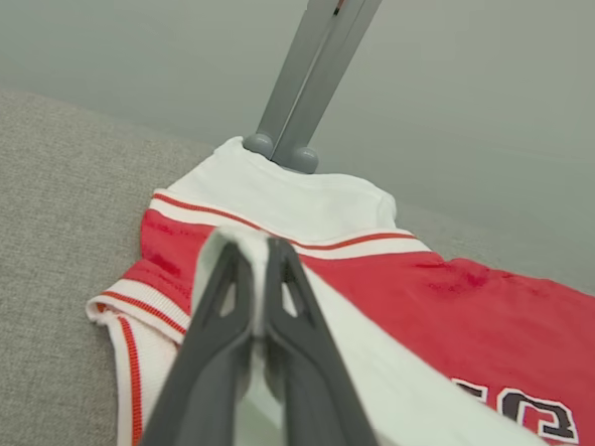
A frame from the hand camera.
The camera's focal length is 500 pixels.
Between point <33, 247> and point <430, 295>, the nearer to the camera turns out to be point <33, 247>.
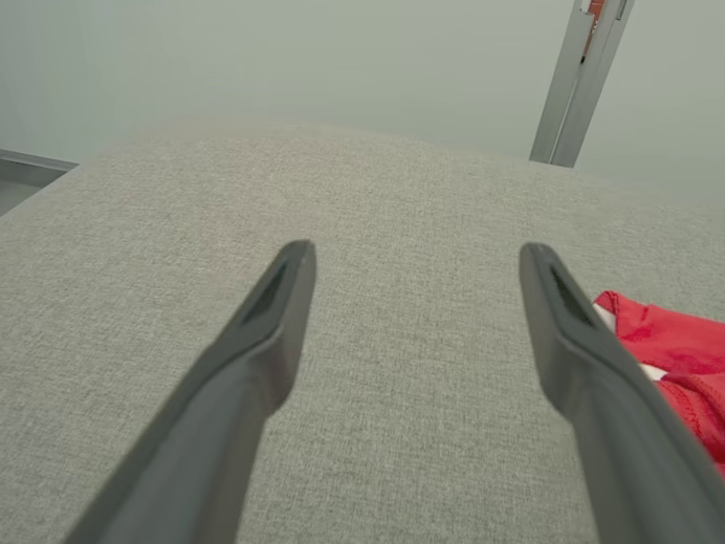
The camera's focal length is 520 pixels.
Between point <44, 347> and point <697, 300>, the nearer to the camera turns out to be point <44, 347>.
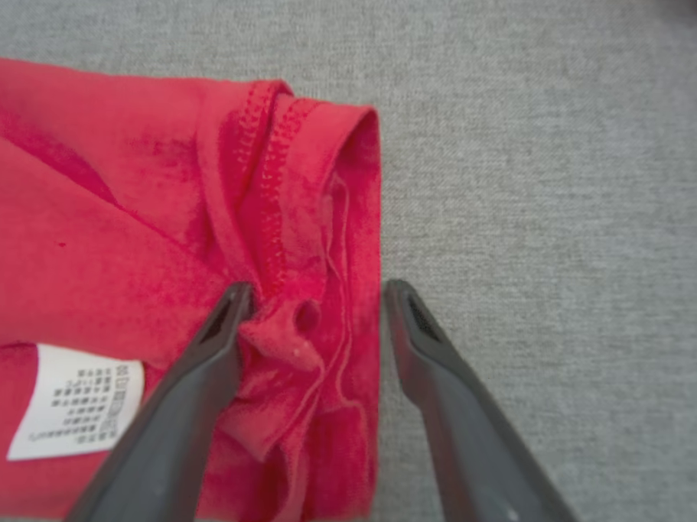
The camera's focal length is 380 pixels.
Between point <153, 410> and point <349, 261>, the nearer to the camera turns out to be point <153, 410>.
